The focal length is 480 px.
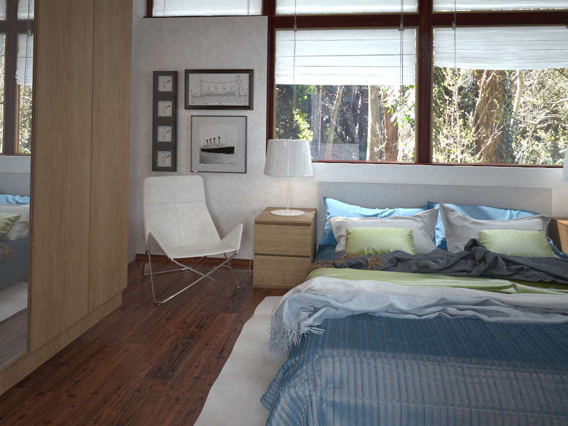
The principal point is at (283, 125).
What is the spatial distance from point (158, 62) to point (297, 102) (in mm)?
1308

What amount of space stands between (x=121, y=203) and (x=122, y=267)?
0.38 meters

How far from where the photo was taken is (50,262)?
2140mm

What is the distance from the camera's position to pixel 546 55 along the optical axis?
4.03 metres

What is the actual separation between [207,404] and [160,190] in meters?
2.00

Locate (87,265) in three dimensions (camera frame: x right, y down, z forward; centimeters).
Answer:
(-99, 71, 245)

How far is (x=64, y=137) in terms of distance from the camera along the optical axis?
2.24 metres

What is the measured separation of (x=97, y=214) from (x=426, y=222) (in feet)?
7.47

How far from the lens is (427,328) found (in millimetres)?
2144

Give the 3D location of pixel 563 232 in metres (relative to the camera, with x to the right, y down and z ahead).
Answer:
(2.09, 0.80, 3.62)

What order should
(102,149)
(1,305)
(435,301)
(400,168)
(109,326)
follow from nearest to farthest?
(1,305)
(435,301)
(102,149)
(109,326)
(400,168)

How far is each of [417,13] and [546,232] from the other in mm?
2082

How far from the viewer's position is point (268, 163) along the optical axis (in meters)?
3.80

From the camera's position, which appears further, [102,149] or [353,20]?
[353,20]

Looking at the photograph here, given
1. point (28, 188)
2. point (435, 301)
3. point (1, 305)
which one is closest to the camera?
point (1, 305)

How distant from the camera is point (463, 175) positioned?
13.2ft

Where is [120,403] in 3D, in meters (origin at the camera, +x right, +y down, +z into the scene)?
(-0.69, 1.18, 2.06)

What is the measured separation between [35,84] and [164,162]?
2348 millimetres

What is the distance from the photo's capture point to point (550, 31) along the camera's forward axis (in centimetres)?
405

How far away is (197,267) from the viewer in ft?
13.5

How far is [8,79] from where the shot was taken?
188 cm

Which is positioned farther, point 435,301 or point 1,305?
point 435,301
